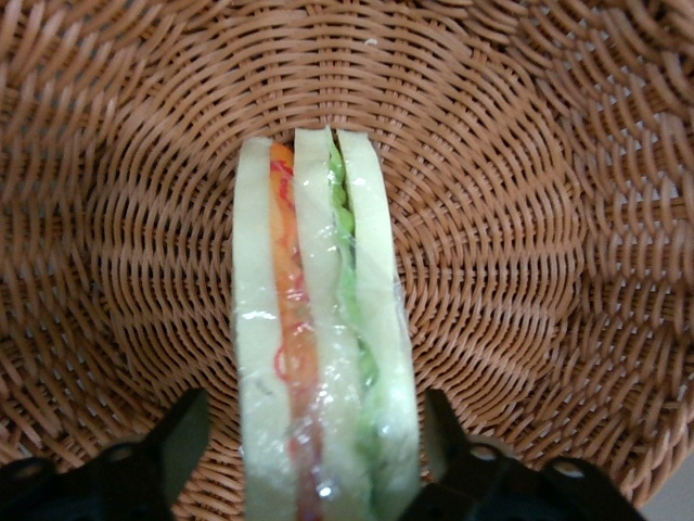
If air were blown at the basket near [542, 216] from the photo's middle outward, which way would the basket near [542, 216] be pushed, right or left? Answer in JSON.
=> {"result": "right"}
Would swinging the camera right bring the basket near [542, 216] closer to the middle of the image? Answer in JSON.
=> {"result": "yes"}
